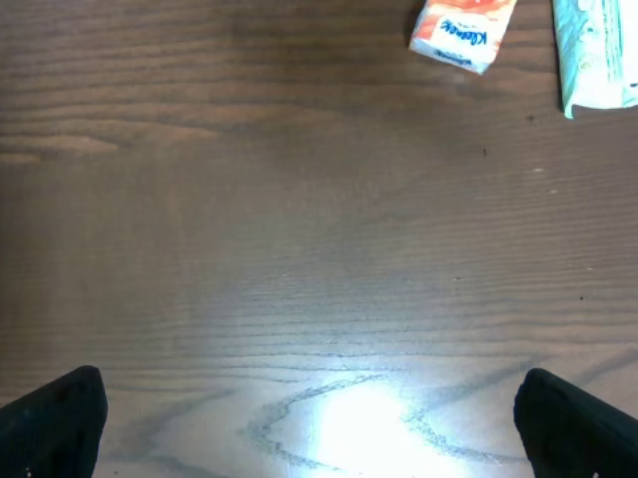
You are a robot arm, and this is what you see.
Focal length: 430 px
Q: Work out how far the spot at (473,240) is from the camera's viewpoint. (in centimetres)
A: 30.4
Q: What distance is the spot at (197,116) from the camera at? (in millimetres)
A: 308
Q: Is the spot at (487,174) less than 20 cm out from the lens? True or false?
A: false
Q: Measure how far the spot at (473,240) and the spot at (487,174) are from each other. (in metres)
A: 0.047
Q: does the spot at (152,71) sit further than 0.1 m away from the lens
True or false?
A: true
